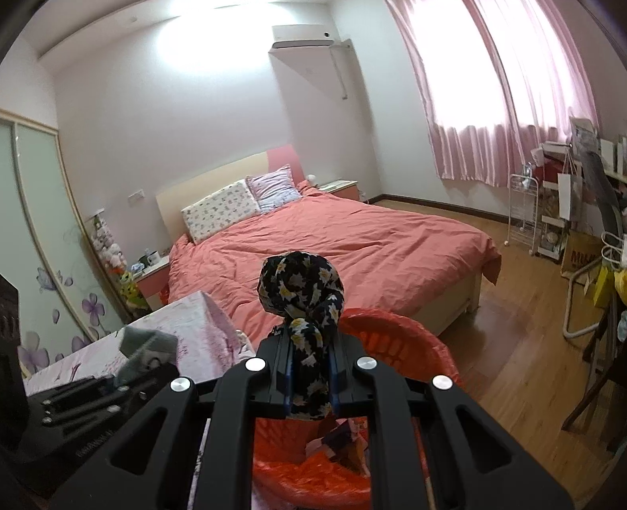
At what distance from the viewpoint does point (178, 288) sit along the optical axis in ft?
4.167

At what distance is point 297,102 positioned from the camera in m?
2.332

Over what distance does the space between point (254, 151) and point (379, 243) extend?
180.5 centimetres

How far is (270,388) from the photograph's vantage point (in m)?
0.070

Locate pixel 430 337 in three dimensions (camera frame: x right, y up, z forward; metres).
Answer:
(0.145, -0.101, 0.266)

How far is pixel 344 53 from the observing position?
92.69 inches

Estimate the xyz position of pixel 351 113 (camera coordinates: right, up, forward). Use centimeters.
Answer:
(47.7, 174.8, 266.0)

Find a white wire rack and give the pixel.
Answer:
(524, 211)

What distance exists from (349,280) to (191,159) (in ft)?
6.569

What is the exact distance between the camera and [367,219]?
1381 millimetres

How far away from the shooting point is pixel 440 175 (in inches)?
85.85

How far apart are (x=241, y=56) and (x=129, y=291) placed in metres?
2.637

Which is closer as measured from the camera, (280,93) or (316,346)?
(316,346)

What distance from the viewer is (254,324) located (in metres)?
0.756

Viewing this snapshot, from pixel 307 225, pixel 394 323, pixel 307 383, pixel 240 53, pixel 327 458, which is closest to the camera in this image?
pixel 307 383

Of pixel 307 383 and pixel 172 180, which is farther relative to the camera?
pixel 172 180

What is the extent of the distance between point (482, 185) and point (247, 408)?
2515 millimetres

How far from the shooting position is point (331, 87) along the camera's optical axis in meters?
2.445
